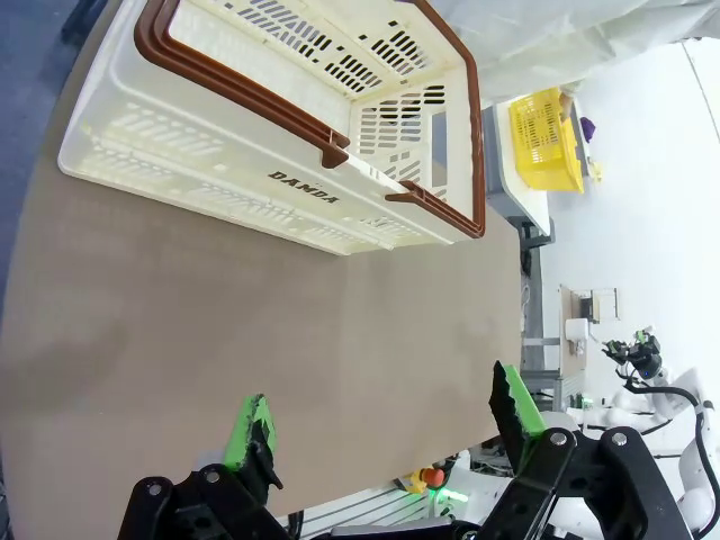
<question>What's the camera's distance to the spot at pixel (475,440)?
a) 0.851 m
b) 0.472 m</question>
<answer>a) 0.851 m</answer>
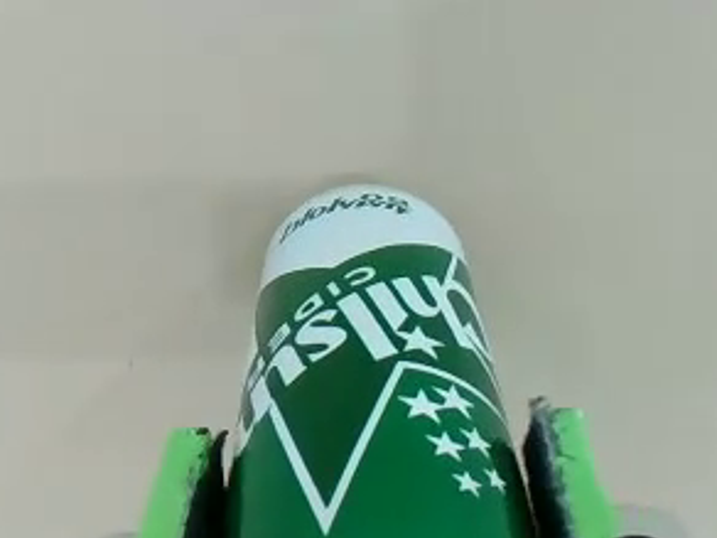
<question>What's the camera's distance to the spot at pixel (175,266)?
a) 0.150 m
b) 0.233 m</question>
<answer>b) 0.233 m</answer>
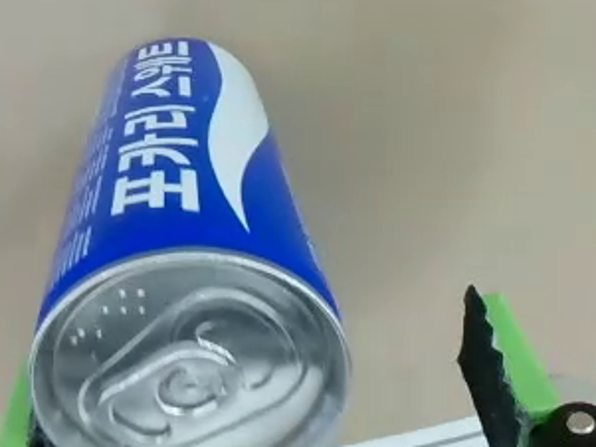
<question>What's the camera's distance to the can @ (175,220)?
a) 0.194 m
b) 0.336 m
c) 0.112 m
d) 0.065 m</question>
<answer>c) 0.112 m</answer>
